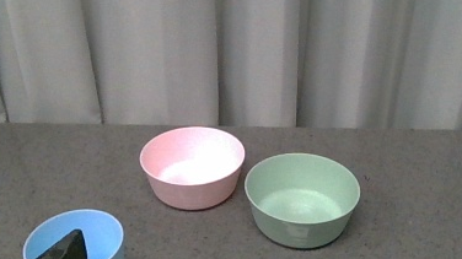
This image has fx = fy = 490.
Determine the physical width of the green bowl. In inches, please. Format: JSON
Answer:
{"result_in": 4}
